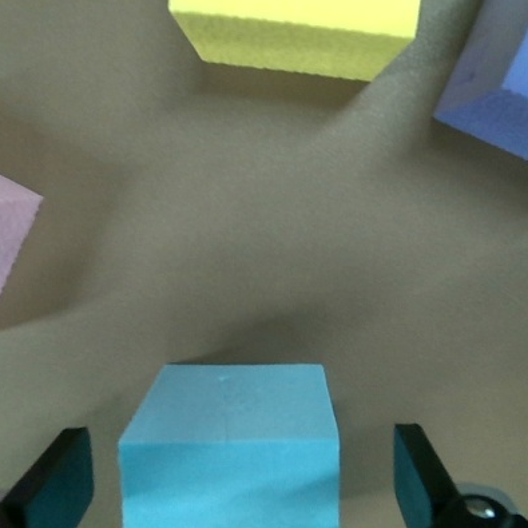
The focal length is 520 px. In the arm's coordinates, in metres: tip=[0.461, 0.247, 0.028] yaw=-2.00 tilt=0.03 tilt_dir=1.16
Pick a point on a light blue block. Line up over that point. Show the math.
Light blue block: at (230, 460)
Spot straight below the gripper: (243, 434)
Gap right in the picture ≈ -0.002 m
Gap up in the picture ≈ 0.006 m, ignoring height (the point only appears below the landing spot because of the viewpoint)
Picture right, in the arm's axes = (cos(yaw), sin(yaw)) = (cos(-2.00), sin(-2.00)) = (-0.416, -0.909)
Picture up, in the arm's axes = (-sin(yaw), cos(yaw)) = (0.909, -0.416)
Move = gap right × picture right + gap up × picture up = -0.002 × (-0.416, -0.909) + 0.006 × (0.909, -0.416) = (0.006, -0.001) m
Target = tip + move = (0.461, 0.247) + (0.006, -0.001) = (0.467, 0.246) m
Length of the move = √(0.006² + (-0.001)²) = 0.006 m
Lined up before the move (within 0.02 m)? 0.006 < 0.02, so yes
